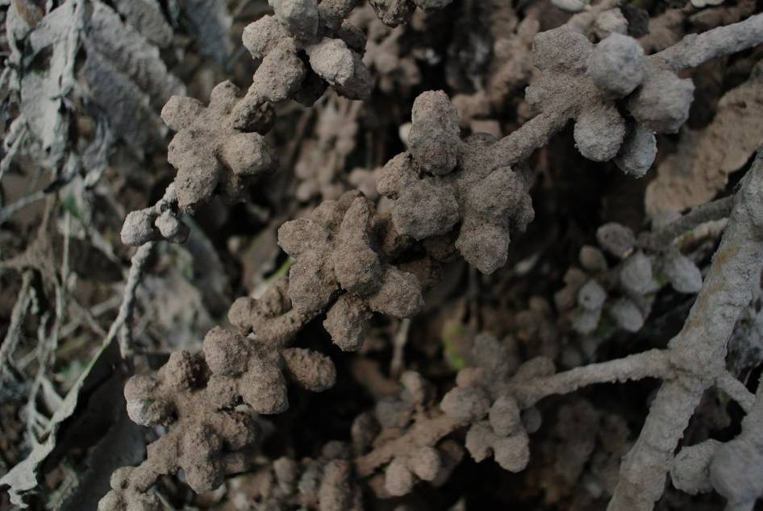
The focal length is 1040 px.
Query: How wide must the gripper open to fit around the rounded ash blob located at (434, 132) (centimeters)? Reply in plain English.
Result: The rounded ash blob located at (434, 132): about 1.0cm.
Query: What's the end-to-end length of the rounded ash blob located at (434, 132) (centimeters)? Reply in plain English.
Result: 1.7cm, roughly.
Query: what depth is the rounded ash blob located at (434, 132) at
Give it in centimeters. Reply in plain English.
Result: 20.8cm, roughly.
